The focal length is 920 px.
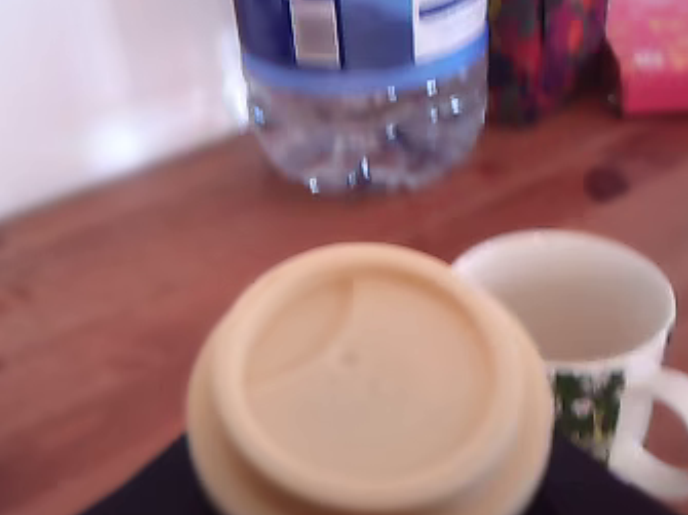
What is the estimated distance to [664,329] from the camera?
313mm

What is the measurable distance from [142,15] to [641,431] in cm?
38.6

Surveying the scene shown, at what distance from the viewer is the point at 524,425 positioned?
3.44 inches

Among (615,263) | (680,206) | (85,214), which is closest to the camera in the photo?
(615,263)

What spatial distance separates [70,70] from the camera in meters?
0.552

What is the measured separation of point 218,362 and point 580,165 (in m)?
0.516

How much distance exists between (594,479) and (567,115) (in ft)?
1.841

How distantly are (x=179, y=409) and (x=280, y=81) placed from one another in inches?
7.82

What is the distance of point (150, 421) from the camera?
41.7 centimetres

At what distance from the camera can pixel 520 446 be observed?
0.087m

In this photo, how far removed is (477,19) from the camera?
52.0 centimetres

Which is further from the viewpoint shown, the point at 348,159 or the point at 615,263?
the point at 348,159

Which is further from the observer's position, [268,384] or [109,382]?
[109,382]

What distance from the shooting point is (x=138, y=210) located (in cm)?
57.0

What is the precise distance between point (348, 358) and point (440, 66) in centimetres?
44.2

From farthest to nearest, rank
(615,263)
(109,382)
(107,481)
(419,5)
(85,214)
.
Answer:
(85,214), (419,5), (109,382), (107,481), (615,263)

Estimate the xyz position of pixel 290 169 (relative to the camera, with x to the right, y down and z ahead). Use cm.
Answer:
(-3.3, -5.4, 56.3)

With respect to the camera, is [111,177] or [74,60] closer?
[74,60]

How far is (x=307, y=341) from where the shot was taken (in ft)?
0.296

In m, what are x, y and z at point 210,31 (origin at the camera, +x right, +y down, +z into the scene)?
(-0.088, -0.148, 0.598)

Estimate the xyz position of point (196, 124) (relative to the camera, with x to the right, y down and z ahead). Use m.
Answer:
(-0.101, -0.091, 0.625)

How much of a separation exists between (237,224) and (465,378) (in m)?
0.467

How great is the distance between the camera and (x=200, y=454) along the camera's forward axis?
89 mm
